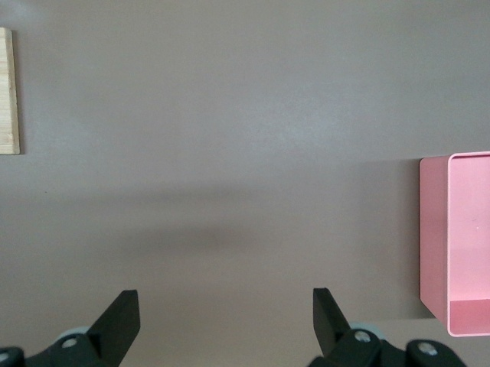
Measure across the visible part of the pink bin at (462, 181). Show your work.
True size ≈ 33.4 cm
Edge pixels: (454, 154), (454, 336)
Apparent size = 336 − 154 = 182 px
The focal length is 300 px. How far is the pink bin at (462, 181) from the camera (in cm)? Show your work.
Distance = focal length × true size ÷ apparent size = 300 × 33.4 ÷ 182 = 55.1 cm
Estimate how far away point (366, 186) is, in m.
0.588
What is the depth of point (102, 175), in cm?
59.8
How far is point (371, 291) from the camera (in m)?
0.610
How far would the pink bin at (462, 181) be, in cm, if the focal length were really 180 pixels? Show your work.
Distance = focal length × true size ÷ apparent size = 180 × 33.4 ÷ 182 = 33.0 cm
